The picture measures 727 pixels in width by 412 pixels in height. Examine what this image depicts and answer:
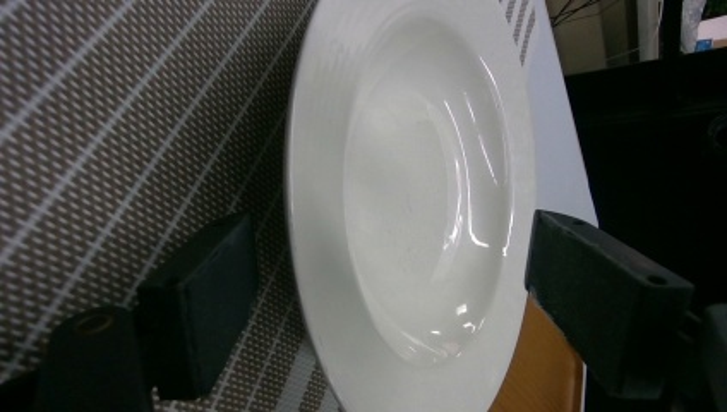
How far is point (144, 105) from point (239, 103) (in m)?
0.028

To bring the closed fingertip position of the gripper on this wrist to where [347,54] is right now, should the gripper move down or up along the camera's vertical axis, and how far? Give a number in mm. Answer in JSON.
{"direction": "up", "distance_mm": 53}

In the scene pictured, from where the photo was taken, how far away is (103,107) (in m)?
0.087

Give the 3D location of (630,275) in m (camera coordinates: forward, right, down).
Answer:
(0.068, 0.049, 0.013)

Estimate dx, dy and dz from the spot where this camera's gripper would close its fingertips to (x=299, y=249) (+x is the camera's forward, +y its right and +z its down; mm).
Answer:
(-22, -25, 3)

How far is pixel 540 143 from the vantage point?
40.4 centimetres

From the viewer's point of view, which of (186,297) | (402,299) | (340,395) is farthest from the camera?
(402,299)

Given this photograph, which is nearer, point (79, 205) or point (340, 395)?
point (79, 205)

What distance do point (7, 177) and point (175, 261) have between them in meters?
0.041

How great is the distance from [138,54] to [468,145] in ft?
0.578

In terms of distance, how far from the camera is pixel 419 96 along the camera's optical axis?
0.600 ft

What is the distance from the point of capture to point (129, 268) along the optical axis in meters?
0.092

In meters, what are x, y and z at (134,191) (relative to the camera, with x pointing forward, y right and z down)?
(0.093, -0.057, -0.004)

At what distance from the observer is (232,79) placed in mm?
114

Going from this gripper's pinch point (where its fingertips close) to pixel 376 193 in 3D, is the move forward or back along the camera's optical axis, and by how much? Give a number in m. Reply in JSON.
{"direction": "forward", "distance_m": 0.048}

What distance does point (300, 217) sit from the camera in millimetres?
93

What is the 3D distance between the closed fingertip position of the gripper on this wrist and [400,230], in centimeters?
6.5

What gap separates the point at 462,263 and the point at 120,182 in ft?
0.584

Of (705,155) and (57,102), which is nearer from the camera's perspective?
(57,102)

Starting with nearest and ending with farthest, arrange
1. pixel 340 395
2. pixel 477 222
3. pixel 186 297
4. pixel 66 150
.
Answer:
pixel 186 297, pixel 66 150, pixel 340 395, pixel 477 222

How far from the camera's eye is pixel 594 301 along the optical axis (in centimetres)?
7.7

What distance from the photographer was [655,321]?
0.066 meters

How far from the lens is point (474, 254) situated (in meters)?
0.225

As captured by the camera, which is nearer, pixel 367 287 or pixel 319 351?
pixel 319 351

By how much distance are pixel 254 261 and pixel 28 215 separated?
0.154 ft

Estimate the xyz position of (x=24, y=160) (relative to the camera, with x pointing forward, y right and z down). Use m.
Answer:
(0.076, -0.070, -0.010)

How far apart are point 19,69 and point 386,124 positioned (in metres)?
0.119
